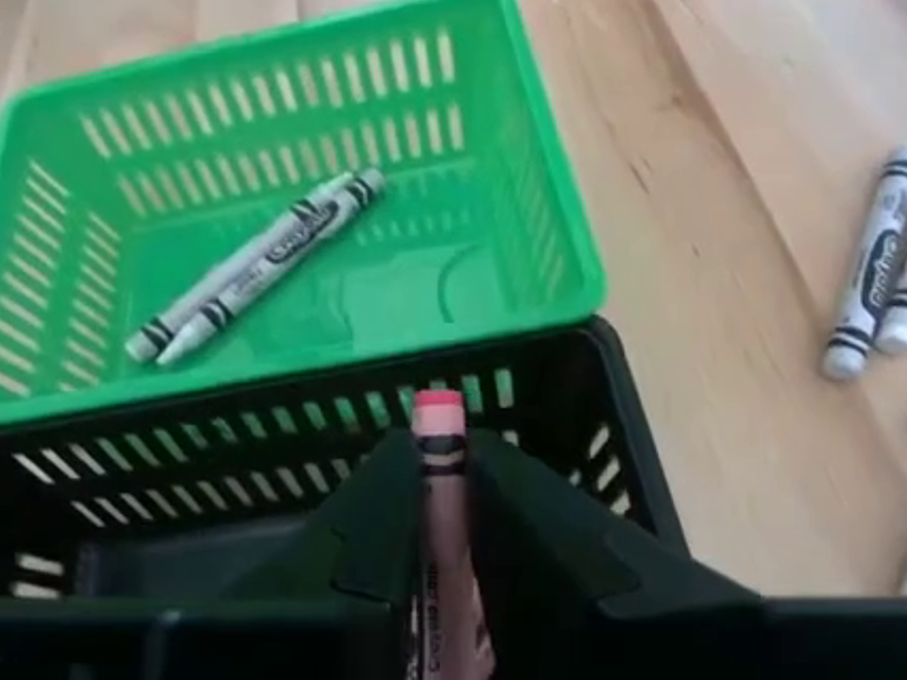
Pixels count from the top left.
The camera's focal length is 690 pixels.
(1) Suppose the image were accidentally flipped left-to-right. On which side of centre would the grey crayon then be, right or left? Return JSON.
Solution: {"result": "right"}
(2) Swiping the grey crayon toward the gripper: right or left, from the camera's view? Return JSON.
Solution: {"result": "right"}
